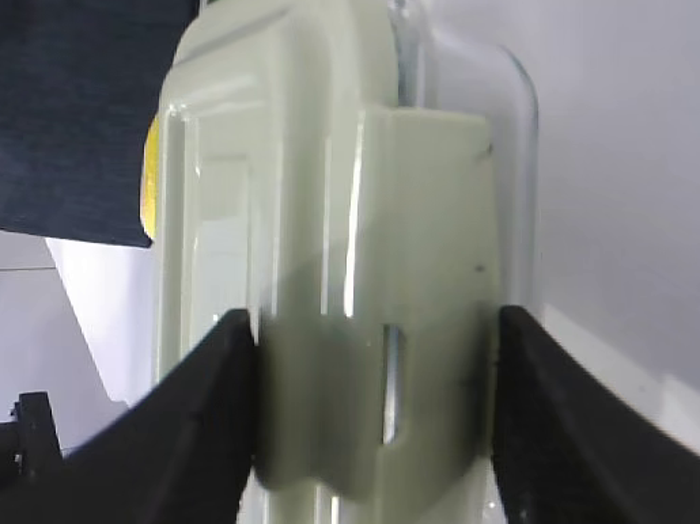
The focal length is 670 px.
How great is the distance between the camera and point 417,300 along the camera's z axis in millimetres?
97

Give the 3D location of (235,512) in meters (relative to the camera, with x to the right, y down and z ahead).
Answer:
(-0.017, 0.037, 0.104)

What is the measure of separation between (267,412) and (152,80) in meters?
0.26

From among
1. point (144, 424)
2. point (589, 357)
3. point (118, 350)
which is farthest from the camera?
point (118, 350)

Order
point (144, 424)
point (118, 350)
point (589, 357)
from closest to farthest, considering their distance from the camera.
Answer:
point (144, 424), point (589, 357), point (118, 350)

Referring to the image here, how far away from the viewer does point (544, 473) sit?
91mm

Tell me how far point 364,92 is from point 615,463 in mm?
56

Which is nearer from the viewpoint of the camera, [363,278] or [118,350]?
[363,278]

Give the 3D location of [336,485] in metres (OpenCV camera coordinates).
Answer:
(-0.002, 0.033, 0.102)

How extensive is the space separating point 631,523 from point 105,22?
0.31 metres

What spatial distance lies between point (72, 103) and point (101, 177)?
3.8 centimetres

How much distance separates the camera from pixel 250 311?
11.7 cm

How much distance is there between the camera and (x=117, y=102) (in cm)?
32.3

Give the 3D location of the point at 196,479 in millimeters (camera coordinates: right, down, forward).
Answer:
(-18, 25, 81)

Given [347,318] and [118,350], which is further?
[118,350]

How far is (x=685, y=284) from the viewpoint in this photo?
0.366 ft

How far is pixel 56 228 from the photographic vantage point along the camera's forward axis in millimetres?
341

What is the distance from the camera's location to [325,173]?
0.10 m

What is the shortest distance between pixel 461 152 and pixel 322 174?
2.1 cm

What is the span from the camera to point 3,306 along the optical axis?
4.417 ft

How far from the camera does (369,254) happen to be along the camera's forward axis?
94 millimetres

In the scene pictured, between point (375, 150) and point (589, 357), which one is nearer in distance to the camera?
point (375, 150)
